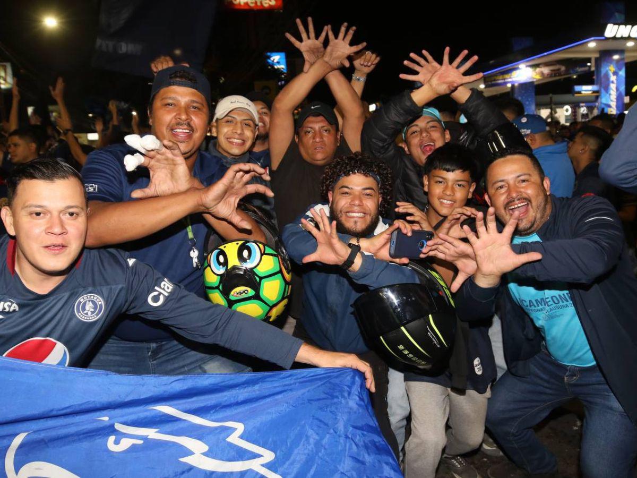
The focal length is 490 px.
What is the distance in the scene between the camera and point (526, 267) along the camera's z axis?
3.01 metres

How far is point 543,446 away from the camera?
13.2 feet

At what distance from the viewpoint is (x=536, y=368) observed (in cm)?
385

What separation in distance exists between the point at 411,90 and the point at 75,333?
3.43 metres

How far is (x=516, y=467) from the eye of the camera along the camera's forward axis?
14.0 ft

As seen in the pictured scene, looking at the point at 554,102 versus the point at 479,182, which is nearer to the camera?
the point at 479,182

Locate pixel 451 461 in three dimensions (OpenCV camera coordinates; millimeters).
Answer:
(1145, 1917, 4219)

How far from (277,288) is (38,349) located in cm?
147

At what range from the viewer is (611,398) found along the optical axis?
3.34 m

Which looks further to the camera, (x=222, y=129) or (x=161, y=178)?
(x=222, y=129)

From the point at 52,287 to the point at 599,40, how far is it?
26.8 meters

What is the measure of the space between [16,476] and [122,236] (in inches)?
47.6

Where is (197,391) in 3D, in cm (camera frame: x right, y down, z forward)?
(-59, 73, 237)

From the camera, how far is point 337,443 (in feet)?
7.61

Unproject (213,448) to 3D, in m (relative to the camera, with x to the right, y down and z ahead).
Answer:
(-0.49, 0.97, 2.27)

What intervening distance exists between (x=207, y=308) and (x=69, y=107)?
29.2 metres

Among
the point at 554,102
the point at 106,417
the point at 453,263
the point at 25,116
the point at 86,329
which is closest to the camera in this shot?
the point at 106,417

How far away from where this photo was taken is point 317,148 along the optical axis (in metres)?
4.74

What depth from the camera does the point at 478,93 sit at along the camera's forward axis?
192 inches

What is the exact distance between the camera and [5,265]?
104 inches

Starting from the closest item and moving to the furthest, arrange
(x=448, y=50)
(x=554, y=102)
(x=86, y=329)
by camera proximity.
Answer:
(x=86, y=329) → (x=448, y=50) → (x=554, y=102)

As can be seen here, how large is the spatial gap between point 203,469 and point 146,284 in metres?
1.13
